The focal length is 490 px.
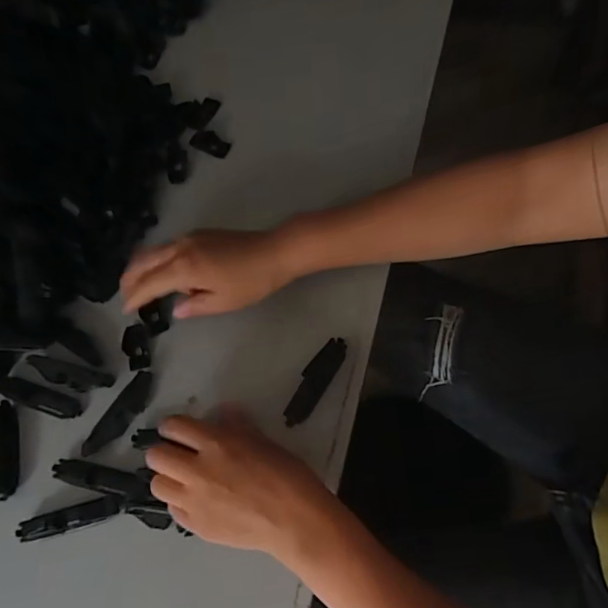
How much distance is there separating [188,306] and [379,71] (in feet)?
1.110

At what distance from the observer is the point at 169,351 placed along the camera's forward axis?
42.7 centimetres

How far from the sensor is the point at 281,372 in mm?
398

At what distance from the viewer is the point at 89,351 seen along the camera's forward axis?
436 millimetres

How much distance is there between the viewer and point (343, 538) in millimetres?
296

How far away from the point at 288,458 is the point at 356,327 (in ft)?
0.426

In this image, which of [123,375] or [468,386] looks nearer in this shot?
[123,375]

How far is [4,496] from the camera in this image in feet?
1.263

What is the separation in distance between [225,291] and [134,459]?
0.154 m

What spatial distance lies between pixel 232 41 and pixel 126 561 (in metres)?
0.536

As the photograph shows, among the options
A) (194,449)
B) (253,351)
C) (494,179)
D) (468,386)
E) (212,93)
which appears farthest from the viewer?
(212,93)

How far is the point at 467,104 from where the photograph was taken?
1.128 metres

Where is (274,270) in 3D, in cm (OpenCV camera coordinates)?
(-2.3, -2.4, 38.7)

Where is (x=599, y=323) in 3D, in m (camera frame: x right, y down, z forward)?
(0.319, 0.023, 0.517)

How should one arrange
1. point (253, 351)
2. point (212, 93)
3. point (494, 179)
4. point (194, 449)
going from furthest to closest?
1. point (212, 93)
2. point (253, 351)
3. point (494, 179)
4. point (194, 449)

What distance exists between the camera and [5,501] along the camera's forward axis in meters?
0.387

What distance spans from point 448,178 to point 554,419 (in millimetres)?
252

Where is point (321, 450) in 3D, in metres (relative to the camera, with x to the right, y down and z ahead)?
(0.014, 0.116, 0.373)

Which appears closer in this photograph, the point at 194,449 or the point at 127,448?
the point at 194,449

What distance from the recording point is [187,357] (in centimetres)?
41.9

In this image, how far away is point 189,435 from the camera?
1.056 ft

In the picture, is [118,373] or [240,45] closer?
[118,373]

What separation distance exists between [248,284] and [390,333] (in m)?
0.200
